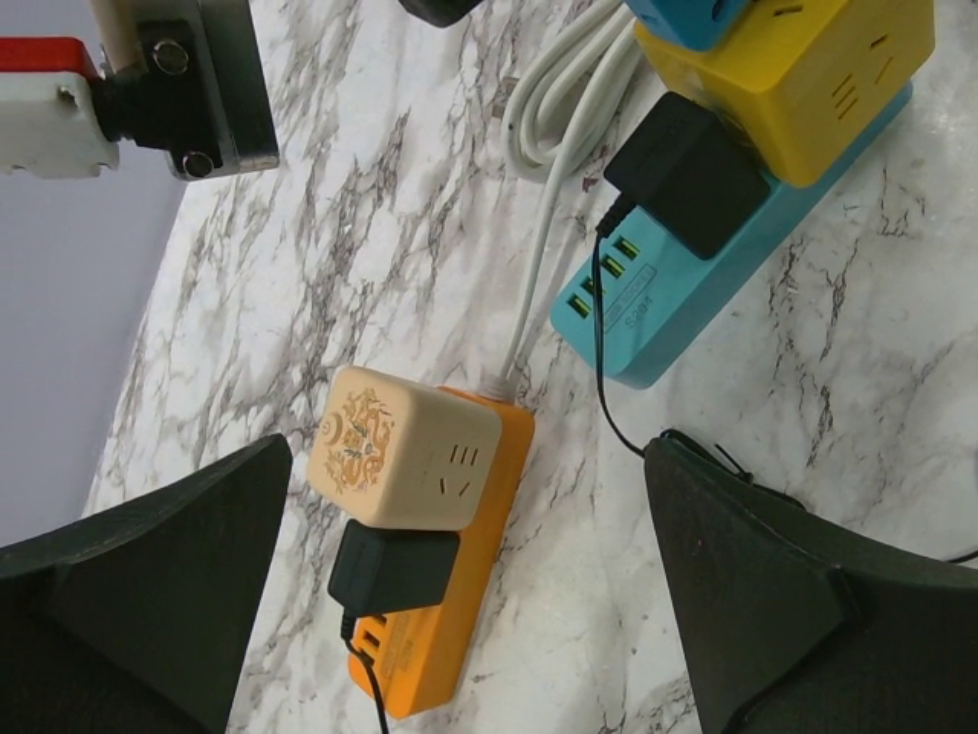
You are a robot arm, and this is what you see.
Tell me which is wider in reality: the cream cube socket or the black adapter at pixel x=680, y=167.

cream cube socket

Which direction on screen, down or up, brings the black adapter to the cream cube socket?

down

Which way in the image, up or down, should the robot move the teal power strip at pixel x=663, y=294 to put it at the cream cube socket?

down

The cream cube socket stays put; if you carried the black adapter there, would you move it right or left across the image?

left

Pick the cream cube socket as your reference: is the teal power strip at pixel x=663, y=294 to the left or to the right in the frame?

right

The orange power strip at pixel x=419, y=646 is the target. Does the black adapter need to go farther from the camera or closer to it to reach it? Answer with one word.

farther

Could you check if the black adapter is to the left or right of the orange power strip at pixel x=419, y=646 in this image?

right

